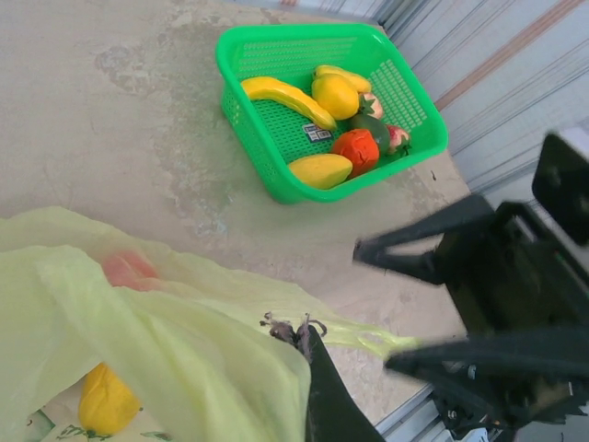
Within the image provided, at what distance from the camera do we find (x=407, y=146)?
0.640 meters

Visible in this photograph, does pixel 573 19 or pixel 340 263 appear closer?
pixel 340 263

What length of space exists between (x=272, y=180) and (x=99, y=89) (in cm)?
24.6

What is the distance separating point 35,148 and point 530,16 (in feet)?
2.764

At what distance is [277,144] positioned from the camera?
1.801 feet

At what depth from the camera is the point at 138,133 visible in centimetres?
45.2

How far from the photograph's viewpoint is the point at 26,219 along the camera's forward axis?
0.329 metres

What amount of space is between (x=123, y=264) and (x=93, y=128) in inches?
7.21

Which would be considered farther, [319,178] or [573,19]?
[573,19]

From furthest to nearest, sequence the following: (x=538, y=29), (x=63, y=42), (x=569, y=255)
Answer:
(x=538, y=29), (x=63, y=42), (x=569, y=255)

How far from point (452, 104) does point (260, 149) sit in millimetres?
573

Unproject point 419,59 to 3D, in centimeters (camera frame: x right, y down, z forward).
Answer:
(31.1, -38.5, 86.2)

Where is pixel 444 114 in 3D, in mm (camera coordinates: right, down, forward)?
(362, -246, 843)

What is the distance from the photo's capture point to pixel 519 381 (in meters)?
0.163

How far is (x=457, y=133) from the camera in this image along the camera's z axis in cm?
82.4

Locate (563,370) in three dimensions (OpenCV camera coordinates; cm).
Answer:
(10.8, 6.0, 14.0)

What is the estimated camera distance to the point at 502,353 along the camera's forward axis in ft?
0.472

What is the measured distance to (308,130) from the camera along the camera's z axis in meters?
0.590

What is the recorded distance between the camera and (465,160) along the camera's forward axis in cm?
82.3

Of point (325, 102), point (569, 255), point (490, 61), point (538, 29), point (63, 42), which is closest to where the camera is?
point (569, 255)

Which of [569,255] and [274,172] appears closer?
[569,255]

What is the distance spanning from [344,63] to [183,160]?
378 millimetres

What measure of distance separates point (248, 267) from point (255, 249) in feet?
0.091
